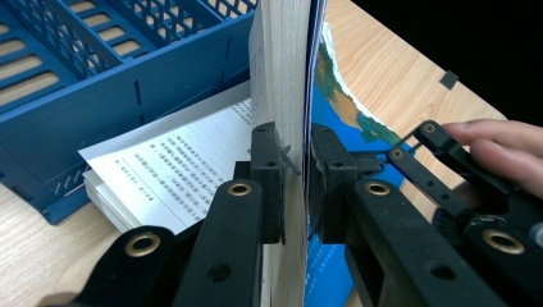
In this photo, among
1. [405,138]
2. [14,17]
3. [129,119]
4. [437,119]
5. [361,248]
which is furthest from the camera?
[437,119]

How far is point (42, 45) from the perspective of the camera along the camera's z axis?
25.2cm

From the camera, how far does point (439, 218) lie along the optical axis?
0.156 m

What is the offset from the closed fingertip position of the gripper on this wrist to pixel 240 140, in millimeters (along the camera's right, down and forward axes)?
(-35, -13, 108)

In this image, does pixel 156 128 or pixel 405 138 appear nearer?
pixel 405 138

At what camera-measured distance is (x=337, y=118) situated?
0.312 metres

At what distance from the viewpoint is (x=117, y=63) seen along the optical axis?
0.568 feet

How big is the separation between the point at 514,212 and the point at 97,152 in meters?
0.238

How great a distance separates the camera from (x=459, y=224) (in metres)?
0.148

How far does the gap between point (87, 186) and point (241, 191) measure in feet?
0.511

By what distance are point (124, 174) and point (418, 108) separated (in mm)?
359

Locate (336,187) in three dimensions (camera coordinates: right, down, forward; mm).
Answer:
(19, 10, 83)

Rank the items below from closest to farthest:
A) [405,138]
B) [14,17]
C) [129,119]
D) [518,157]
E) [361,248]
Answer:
[361,248] → [518,157] → [405,138] → [129,119] → [14,17]

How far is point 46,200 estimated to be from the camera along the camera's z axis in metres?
0.185

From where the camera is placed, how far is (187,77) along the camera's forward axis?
20.7 cm

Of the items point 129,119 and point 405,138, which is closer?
point 405,138

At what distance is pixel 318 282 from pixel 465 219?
121 mm

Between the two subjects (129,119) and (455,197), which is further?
(129,119)

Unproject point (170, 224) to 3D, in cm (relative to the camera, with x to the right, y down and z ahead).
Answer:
(-6.3, 4.4, 17.2)

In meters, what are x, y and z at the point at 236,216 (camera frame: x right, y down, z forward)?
(-0.008, 0.015, 0.066)

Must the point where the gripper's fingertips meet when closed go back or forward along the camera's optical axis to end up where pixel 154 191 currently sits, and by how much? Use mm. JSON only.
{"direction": "forward", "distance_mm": 68}

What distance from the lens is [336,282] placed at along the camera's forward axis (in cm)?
22.6

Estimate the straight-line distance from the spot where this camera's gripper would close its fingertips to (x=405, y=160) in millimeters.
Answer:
84

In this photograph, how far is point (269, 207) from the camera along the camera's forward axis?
8.4 centimetres

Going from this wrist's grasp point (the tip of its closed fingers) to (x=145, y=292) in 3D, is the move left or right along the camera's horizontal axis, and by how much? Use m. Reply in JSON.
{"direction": "left", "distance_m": 0.032}

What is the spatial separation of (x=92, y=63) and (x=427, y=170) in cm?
23.5

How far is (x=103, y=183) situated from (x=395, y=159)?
0.596 feet
